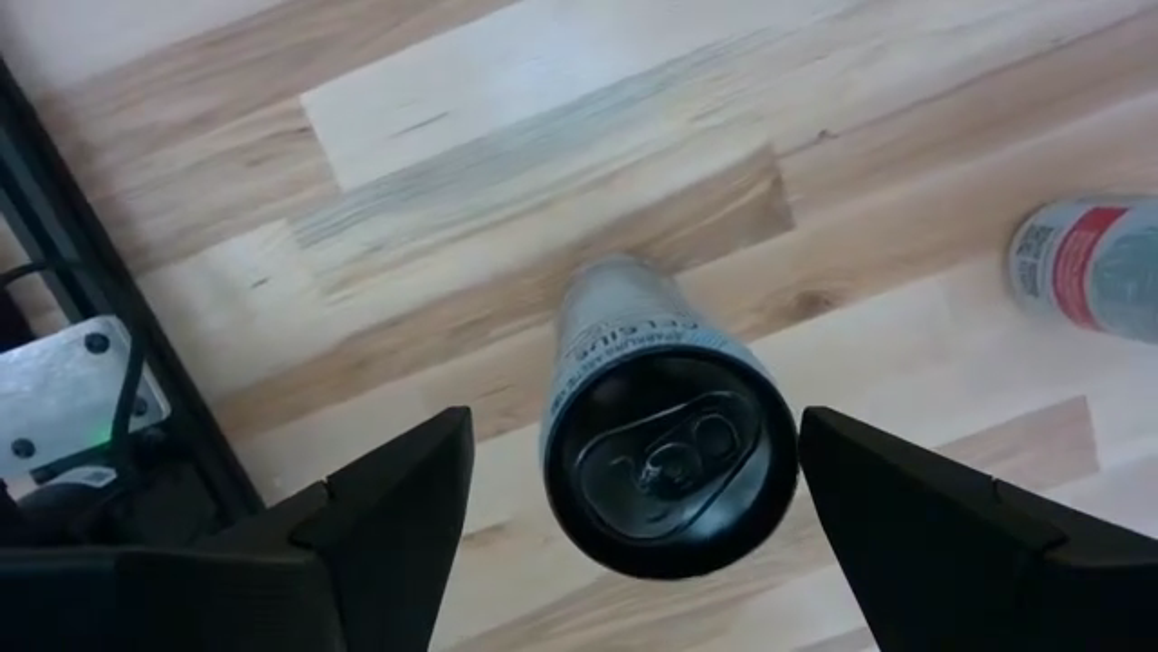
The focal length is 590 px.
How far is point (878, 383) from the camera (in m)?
0.29
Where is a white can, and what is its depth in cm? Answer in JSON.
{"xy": [1082, 252], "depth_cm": 22.9}
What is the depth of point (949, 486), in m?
0.07
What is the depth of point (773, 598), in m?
0.32
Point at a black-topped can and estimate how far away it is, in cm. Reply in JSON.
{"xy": [670, 426], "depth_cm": 11.2}
